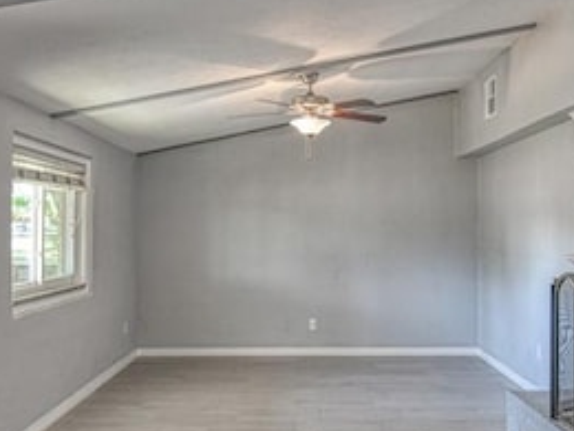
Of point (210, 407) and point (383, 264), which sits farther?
point (383, 264)

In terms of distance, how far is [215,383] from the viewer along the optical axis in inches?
269

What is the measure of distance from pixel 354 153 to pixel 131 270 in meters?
2.70

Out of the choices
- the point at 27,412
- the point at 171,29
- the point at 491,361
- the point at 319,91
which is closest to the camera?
the point at 171,29

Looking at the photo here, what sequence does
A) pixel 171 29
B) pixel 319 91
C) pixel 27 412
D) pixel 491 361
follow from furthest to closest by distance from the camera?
pixel 491 361 → pixel 319 91 → pixel 27 412 → pixel 171 29

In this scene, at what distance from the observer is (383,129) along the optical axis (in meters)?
8.25

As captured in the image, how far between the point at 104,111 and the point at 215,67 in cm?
128

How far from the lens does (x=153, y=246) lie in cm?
833

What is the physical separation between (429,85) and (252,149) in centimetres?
209

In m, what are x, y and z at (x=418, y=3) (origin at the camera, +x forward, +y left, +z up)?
(4.07, -0.72, 1.16)

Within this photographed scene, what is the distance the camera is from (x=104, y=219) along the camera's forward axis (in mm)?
6995

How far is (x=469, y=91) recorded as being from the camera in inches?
299

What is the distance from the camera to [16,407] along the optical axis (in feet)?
16.0

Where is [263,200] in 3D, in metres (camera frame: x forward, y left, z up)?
(8.28, 0.25, 0.18)

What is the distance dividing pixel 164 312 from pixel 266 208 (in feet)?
5.19

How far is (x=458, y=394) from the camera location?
6.30 metres

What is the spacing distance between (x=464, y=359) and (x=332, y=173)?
2406 mm

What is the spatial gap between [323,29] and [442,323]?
481 cm

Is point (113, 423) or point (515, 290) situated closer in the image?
point (113, 423)

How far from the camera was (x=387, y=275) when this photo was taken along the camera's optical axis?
824cm

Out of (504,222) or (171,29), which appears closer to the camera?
(171,29)

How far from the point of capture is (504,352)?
23.6 feet

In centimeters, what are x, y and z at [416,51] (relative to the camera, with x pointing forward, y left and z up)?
(543, -94, 119)
